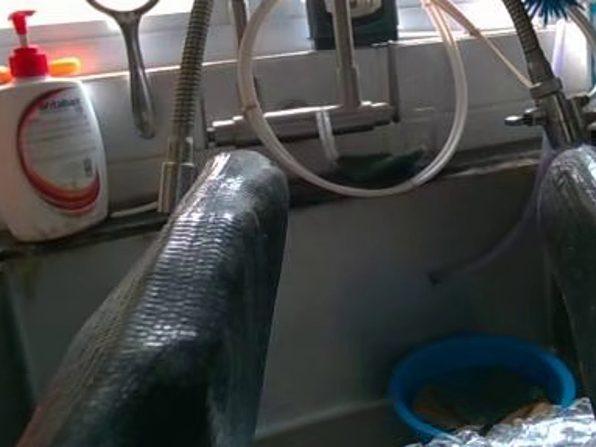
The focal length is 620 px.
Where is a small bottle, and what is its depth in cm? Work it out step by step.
Position in the image: (44, 148)
Endpoints: (16, 13), (60, 236)
Size in the image = √((60 − 16)² + (236 − 13)²) = 227 px
True size ≈ 19.0 cm
Distance = focal length × true size / size in the image = 620 × 19.0 / 227 = 51.9 cm
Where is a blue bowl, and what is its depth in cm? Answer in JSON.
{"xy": [427, 363], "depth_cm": 61.1}
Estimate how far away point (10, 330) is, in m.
0.495
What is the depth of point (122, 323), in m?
0.059
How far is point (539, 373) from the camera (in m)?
0.583
